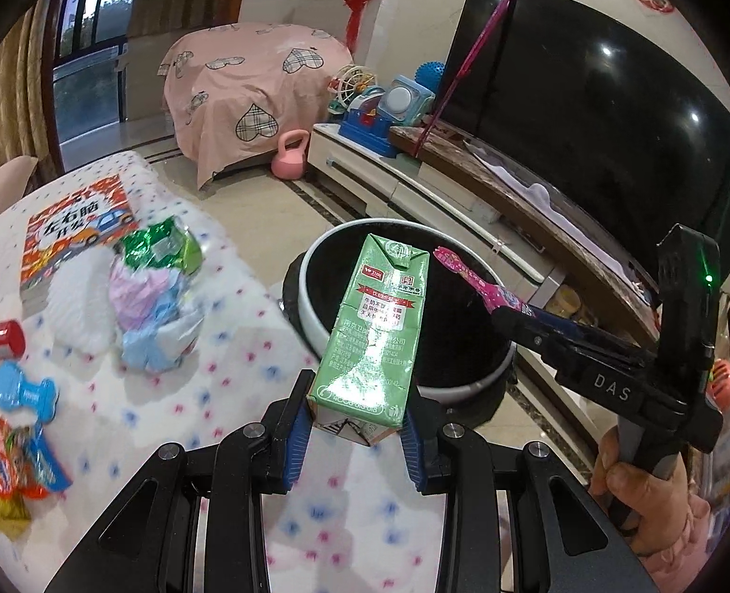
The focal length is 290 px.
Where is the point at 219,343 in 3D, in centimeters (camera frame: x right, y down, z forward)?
(-11.0, 3.5, 19.9)

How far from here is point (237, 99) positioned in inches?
38.08

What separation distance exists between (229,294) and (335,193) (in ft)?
3.993

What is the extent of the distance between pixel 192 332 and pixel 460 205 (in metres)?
0.898

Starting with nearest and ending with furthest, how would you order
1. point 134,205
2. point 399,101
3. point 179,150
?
point 134,205
point 399,101
point 179,150

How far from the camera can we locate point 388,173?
0.993 meters

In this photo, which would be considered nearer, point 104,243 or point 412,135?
point 104,243

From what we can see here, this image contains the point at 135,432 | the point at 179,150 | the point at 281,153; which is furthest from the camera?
the point at 179,150

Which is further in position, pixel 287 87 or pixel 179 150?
pixel 179 150

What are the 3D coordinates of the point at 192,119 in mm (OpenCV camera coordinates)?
(-772, -818, 970)

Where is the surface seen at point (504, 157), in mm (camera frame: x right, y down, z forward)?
(491, -485, 853)

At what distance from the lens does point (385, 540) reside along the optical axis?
132 millimetres

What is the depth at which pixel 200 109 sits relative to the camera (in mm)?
917

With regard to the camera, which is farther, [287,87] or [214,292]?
[287,87]

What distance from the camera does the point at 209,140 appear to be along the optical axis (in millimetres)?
992

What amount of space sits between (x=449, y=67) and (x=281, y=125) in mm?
806

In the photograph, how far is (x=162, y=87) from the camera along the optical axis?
189.1 centimetres

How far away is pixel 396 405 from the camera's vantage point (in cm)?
8.7

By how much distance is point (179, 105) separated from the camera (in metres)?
1.069

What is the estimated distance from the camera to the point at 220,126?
99.2 cm

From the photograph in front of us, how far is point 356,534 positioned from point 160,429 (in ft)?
0.468

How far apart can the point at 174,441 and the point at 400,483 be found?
0.150m

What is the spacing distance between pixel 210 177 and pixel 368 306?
1305 mm
